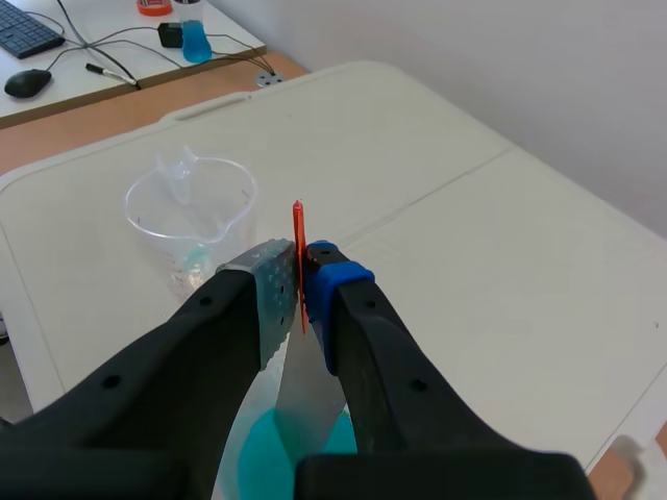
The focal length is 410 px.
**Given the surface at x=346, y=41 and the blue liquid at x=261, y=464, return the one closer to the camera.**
blue liquid at x=261, y=464

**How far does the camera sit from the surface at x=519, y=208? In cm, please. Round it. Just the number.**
44

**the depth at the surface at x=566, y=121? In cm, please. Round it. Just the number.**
59

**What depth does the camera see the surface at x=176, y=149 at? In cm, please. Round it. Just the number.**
46

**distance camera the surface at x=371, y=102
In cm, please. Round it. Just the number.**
55

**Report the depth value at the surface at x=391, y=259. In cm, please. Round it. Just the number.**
39

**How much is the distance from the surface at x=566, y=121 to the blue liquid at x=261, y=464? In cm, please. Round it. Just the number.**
60

